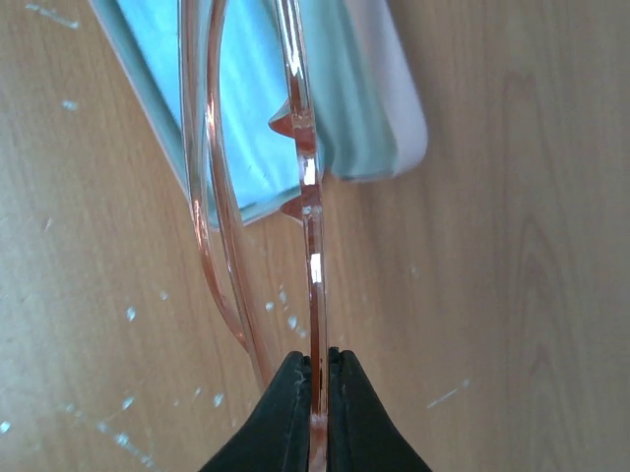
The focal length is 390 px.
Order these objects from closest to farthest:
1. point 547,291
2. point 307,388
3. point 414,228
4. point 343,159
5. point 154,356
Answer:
point 307,388, point 343,159, point 154,356, point 414,228, point 547,291

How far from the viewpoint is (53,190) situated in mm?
178

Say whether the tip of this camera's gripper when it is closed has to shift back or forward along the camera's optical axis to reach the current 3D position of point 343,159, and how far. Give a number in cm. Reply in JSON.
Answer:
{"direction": "forward", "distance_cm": 7.8}

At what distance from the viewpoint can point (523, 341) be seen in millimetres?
264

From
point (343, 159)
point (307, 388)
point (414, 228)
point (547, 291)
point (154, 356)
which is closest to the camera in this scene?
point (307, 388)

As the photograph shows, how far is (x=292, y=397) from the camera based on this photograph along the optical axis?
67mm

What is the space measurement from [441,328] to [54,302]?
217mm

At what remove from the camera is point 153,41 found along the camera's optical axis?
17.8cm

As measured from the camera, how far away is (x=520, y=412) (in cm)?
27.3

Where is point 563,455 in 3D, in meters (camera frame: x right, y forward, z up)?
(0.190, 0.291, -0.170)

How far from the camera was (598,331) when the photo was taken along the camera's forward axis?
28.2 centimetres

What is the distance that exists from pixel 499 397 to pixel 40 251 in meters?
0.293

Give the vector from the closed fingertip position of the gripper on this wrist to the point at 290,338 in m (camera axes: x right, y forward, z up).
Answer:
(-0.015, 0.124, -0.027)

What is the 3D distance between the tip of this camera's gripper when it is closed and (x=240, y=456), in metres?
0.046

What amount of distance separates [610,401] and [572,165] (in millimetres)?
190

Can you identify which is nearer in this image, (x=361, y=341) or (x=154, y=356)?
(x=154, y=356)

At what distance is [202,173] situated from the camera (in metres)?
0.190

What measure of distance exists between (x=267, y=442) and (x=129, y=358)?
6.78 inches

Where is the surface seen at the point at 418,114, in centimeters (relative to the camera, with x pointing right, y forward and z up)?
(3.6, 13.2, 4.1)

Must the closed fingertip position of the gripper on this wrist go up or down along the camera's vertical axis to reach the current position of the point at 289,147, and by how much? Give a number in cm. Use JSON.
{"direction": "up", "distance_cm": 7.3}

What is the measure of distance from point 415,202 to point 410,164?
9.3cm

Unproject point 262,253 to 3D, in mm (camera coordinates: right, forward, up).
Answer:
(-28, 208, -10)

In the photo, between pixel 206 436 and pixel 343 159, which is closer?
pixel 343 159

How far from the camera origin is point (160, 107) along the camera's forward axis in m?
0.183

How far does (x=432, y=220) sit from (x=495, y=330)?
9.2 cm

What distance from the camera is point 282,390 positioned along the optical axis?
0.227 feet
